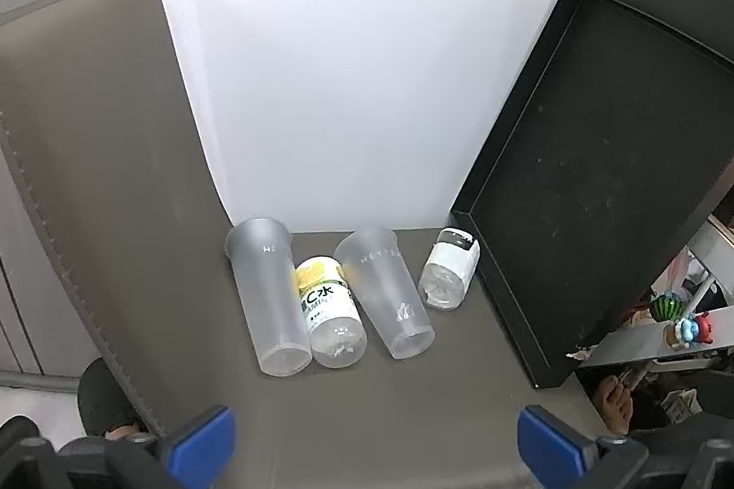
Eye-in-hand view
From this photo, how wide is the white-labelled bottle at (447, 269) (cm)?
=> 6.2 cm
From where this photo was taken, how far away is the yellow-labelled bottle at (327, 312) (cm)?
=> 52.7 cm
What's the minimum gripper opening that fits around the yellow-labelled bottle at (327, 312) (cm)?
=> 5.8 cm
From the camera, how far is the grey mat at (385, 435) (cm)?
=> 47.7 cm
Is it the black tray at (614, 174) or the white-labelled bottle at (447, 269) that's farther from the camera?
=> the white-labelled bottle
